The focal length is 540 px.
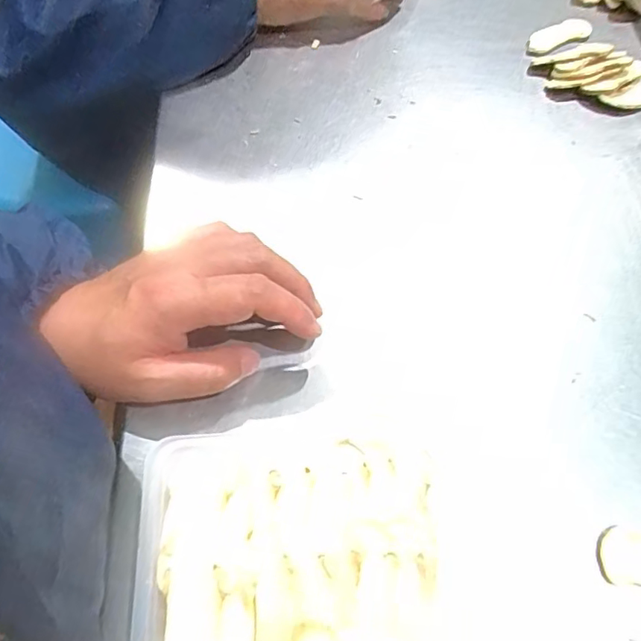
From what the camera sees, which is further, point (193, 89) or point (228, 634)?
point (193, 89)

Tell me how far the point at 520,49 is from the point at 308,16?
0.602 ft

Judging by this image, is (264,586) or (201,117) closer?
(264,586)

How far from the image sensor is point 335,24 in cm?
46.1

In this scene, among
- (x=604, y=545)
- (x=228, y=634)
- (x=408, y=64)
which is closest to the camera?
(x=228, y=634)

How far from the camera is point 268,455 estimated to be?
10.64 inches

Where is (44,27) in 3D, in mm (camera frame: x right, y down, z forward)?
(-194, -205, 378)

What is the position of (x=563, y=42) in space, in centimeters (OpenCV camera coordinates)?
(21.0, -24.1, 46.6)

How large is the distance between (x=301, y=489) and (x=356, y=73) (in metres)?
0.336

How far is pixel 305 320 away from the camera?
0.928 feet

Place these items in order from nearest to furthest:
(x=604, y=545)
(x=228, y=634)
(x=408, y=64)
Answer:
(x=228, y=634)
(x=604, y=545)
(x=408, y=64)

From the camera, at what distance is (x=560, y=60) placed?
0.450 metres

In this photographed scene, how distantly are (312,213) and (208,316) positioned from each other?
16.2cm

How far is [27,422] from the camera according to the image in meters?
0.204

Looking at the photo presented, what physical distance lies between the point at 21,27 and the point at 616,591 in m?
0.497

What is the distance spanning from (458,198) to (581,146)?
10.4 cm

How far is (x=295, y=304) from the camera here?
28.0 cm

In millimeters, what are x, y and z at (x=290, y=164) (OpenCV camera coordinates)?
(-22, -114, 392)

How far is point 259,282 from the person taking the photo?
0.275m

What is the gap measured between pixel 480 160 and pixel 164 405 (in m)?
0.285

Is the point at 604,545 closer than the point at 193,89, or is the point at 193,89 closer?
the point at 604,545

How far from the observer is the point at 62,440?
225mm

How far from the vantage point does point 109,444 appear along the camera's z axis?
27.8 cm
